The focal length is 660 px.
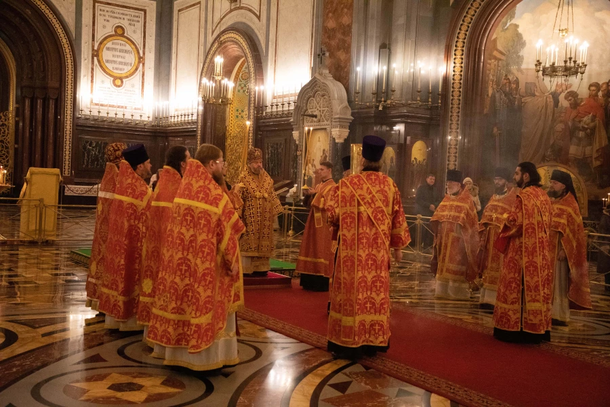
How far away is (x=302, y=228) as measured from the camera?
15023 millimetres

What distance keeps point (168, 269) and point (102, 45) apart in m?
19.9

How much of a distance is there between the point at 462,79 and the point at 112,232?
9965mm

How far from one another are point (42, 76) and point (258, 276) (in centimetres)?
1611

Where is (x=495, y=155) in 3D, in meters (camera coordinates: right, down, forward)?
(3.94, -0.99, 13.66)

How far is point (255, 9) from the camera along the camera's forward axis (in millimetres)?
19328

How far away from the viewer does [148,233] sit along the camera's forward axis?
525 cm

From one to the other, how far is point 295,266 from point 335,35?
8.49m

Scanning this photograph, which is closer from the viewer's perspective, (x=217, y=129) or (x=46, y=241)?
(x=46, y=241)

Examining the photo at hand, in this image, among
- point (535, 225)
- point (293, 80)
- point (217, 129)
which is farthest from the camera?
point (293, 80)

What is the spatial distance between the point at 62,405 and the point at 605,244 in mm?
9209

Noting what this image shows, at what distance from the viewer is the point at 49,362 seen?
15.6 ft

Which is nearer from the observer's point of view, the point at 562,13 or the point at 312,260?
the point at 312,260

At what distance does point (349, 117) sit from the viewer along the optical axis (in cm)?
1459

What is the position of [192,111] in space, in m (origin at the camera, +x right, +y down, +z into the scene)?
(-3.80, -3.11, 22.36)

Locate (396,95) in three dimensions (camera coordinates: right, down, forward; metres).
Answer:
(1.98, -2.33, 14.25)

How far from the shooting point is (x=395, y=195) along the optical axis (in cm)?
534

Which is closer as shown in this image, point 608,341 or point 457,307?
point 608,341

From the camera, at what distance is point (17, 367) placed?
4625 millimetres

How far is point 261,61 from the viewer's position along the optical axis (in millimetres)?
19109

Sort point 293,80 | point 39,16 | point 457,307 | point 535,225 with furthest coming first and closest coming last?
1. point 39,16
2. point 293,80
3. point 457,307
4. point 535,225

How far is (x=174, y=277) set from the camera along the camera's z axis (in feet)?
14.7

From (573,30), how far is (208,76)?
38.7 ft
